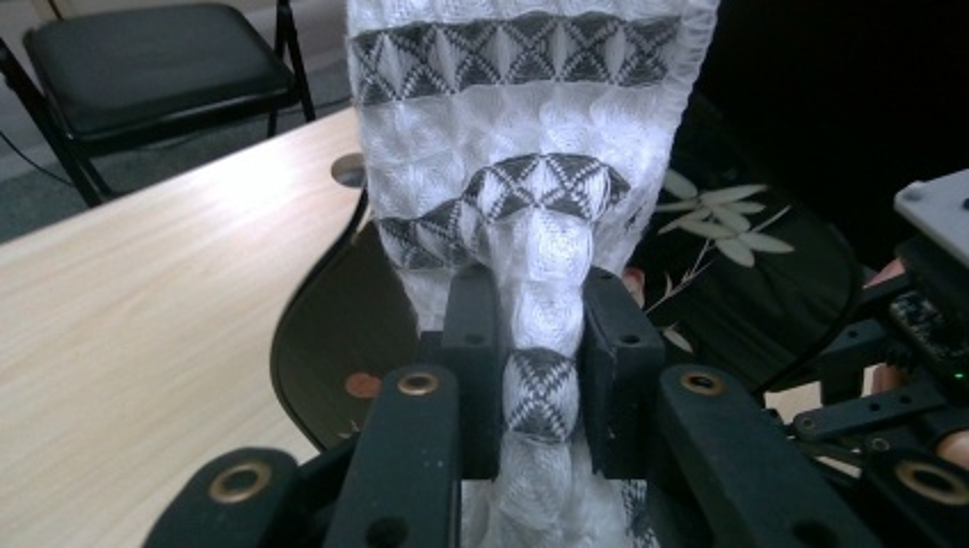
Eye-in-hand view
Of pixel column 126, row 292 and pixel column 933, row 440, pixel column 933, row 440 is higher.
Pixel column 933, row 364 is 0.160 m above the tabletop.
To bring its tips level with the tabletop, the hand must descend 0.212 m.
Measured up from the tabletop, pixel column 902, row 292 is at 0.162 m.
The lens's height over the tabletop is 0.303 m.
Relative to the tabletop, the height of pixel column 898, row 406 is 0.152 m.
